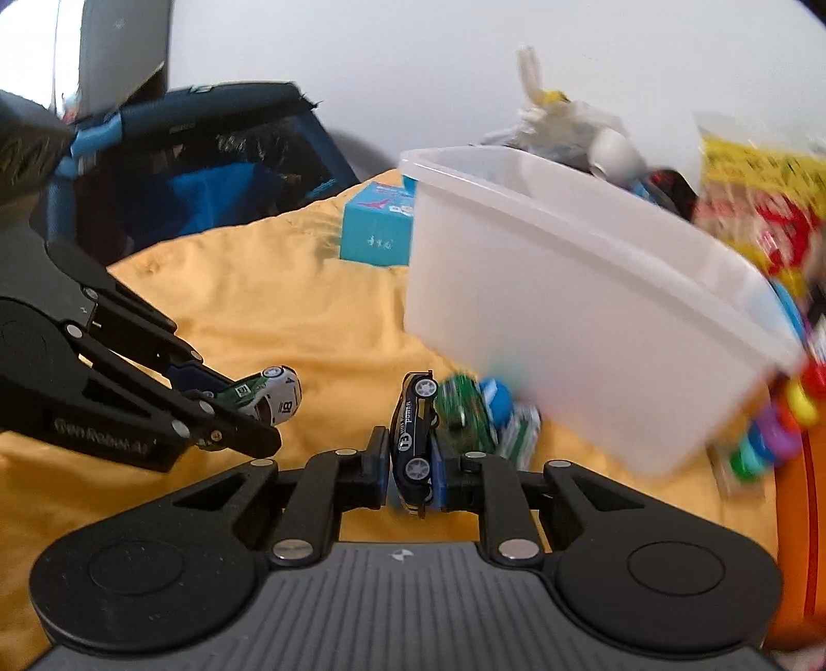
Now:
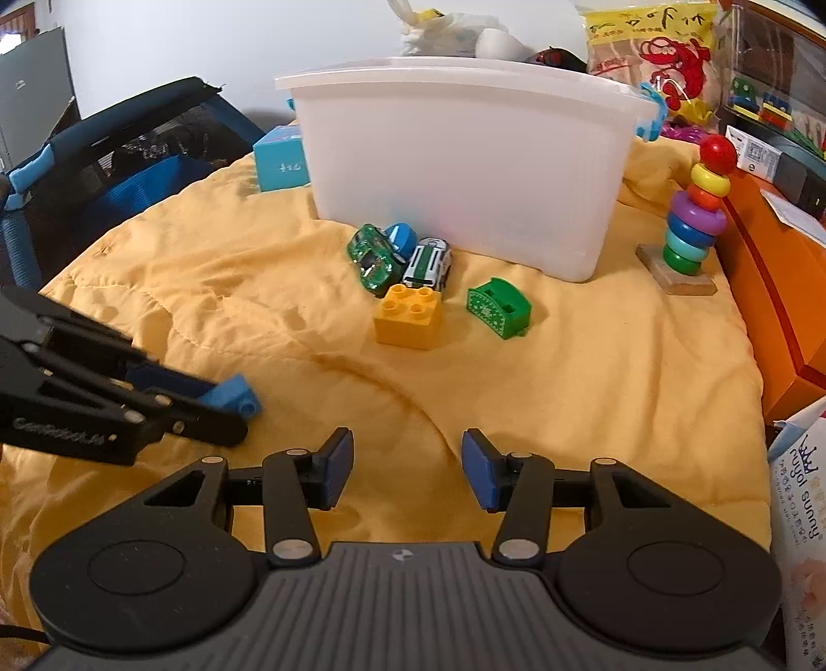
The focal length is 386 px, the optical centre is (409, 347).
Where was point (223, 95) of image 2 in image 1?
[317, 113]
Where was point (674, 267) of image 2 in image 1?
[736, 474]
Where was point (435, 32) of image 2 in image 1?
[556, 118]
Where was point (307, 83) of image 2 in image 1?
[440, 184]
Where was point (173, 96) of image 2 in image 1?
[266, 100]
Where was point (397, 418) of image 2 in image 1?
hidden
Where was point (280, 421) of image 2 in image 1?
hidden
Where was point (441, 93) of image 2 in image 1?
[601, 267]
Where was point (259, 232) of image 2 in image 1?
[333, 324]
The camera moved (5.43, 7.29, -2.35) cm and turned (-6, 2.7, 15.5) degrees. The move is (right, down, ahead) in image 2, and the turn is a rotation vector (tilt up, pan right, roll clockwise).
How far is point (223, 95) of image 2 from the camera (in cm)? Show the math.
Match in image 1: (317, 113)
Lens distortion: too large to triangulate
Depth by eye ≈ 91.3 cm
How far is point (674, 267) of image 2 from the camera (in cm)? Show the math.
Match in image 1: (736, 474)
Lens distortion: too large to triangulate
Depth by eye ≈ 26.1 cm
